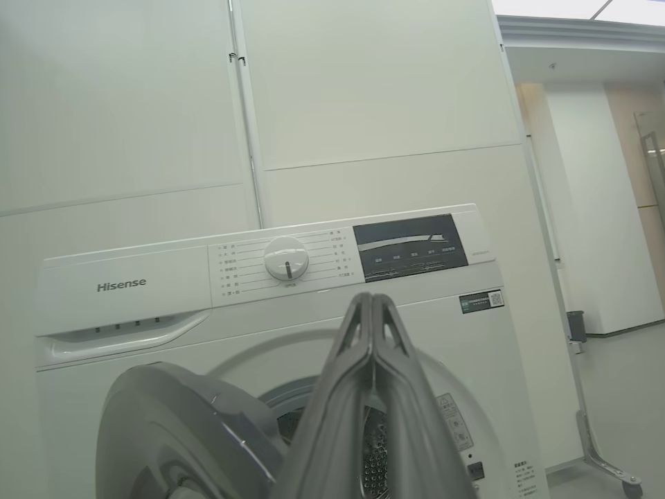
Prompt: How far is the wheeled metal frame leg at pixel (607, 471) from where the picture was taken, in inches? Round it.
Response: 36 in

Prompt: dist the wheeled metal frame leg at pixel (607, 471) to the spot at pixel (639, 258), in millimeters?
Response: 2706 mm

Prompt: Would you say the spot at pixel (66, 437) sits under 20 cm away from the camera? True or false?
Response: false

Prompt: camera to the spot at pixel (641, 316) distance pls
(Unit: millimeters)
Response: 2690 mm

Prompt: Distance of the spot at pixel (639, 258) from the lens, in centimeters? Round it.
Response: 274 cm

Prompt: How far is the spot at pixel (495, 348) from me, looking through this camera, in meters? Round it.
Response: 0.41 m

